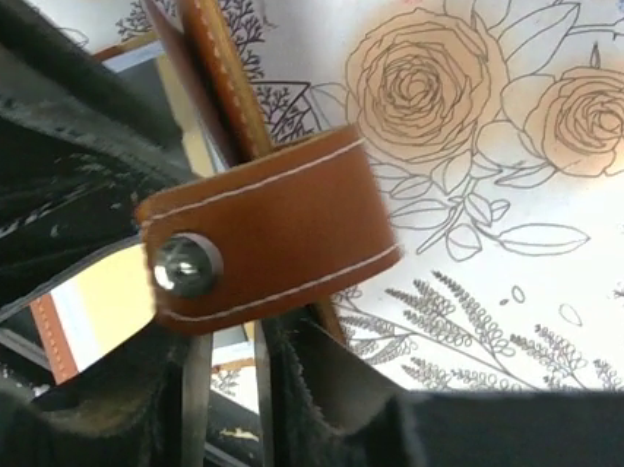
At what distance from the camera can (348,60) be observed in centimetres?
16.8

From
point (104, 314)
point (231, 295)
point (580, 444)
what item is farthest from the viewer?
point (104, 314)

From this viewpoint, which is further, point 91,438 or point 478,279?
point 478,279

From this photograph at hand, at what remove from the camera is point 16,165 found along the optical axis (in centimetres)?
11.5

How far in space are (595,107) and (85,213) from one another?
0.398 feet

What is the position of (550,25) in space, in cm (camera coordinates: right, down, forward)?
(5.6, -5.0, 15.5)

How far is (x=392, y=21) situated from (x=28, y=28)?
8.9 centimetres

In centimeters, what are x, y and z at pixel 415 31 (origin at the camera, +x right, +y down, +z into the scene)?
(2.6, -5.1, 16.2)

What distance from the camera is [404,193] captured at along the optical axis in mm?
172

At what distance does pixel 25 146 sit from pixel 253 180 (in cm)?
4.8

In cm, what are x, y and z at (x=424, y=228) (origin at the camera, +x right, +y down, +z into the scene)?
(2.9, -0.2, 17.2)

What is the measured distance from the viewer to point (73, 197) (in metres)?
0.128

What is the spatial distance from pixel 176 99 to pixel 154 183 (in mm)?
41

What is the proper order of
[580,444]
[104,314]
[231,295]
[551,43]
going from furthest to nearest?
[104,314], [551,43], [231,295], [580,444]

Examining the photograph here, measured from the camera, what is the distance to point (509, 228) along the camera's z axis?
167mm

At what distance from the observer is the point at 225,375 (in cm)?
19.7

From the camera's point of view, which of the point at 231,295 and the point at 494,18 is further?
the point at 494,18

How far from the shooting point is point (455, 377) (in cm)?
17.9

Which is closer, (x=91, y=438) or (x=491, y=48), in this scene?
(x=91, y=438)

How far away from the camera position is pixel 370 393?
0.079 metres

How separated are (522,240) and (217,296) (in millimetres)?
97

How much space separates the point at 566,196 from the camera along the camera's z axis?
0.163 m

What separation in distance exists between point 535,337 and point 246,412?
0.088m
